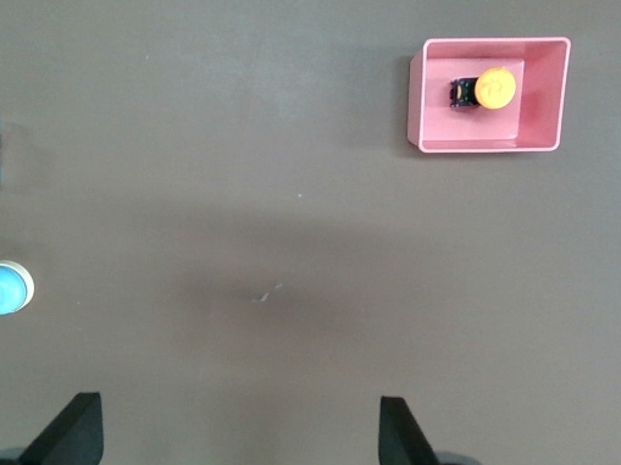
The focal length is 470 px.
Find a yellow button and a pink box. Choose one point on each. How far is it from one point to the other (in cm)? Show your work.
Yellow button: at (494, 90), depth ≈ 45.0 cm
Pink box: at (526, 125), depth ≈ 52.4 cm
Offset in the image plane ≈ 7.2 cm
Depth offset = 52.4 - 45.0 = 7.4 cm
Total distance = √(offset in the image plane² + depth offset²) = √(7.2² + 7.4²) = 10.3 cm
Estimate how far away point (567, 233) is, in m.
0.568
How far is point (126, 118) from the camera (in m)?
0.534
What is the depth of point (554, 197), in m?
0.558
